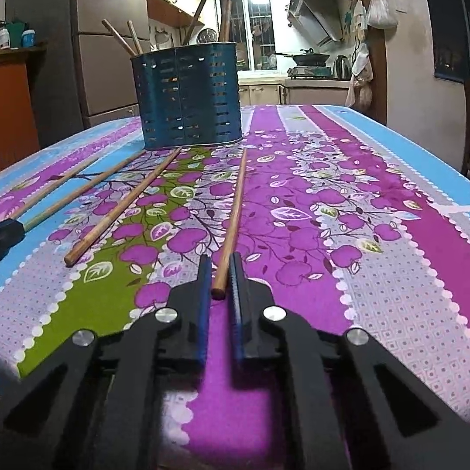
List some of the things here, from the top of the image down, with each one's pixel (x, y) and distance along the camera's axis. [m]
black wok: [309, 58], 1.987 m
gas stove: [295, 72], 2.033 m
blue perforated basket: [188, 95], 0.333 m

